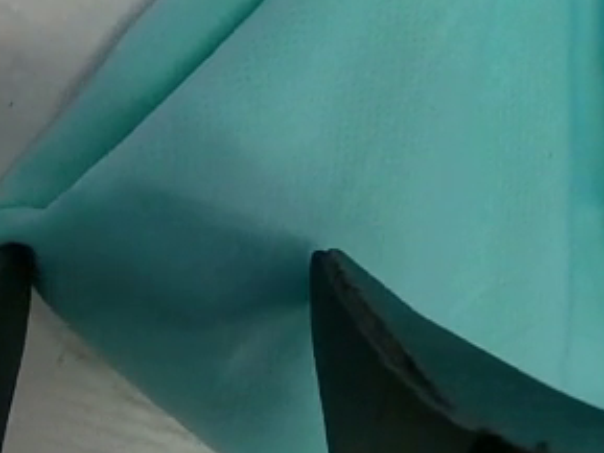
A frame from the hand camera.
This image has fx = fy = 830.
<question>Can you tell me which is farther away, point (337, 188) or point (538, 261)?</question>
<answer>I think point (538, 261).</answer>
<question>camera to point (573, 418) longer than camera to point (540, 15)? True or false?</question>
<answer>False</answer>
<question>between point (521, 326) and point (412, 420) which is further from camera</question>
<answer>It's point (521, 326).</answer>
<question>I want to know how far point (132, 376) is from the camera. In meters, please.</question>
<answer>Depth: 0.166 m.</answer>
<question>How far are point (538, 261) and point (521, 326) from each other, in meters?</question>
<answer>Close to 0.016 m.</answer>
